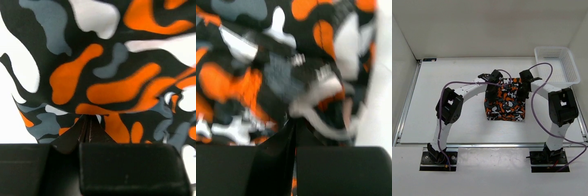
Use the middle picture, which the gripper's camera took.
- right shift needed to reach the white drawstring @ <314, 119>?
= Yes
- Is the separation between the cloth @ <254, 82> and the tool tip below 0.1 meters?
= Yes
